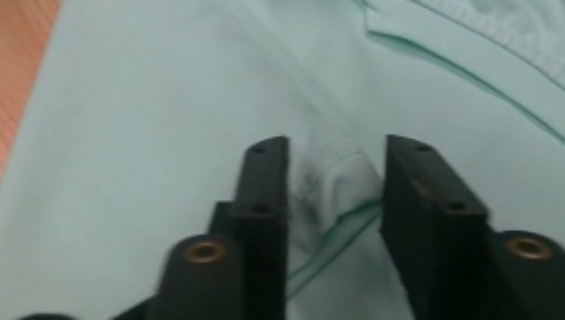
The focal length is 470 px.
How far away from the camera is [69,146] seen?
0.125 metres

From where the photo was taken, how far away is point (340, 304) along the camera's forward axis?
0.106 meters

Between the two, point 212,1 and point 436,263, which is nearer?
point 436,263

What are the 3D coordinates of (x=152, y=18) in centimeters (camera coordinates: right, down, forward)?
(-3.9, -4.3, 13.9)

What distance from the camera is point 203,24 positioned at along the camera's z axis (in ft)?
0.451

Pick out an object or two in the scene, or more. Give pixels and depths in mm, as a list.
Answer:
- cloth (163, 48): 135 mm

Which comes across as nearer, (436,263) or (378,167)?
(436,263)

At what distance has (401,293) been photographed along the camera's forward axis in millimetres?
106

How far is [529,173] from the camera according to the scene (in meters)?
0.114

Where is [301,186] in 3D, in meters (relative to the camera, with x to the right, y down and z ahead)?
(0.004, 0.005, 0.097)

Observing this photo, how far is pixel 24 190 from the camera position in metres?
0.121

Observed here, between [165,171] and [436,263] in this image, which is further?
[165,171]

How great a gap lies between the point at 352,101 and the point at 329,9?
0.104 ft

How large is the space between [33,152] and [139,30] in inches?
1.79

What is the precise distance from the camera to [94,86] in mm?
131

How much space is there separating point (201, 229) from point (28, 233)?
44 mm

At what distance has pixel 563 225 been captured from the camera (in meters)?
0.109
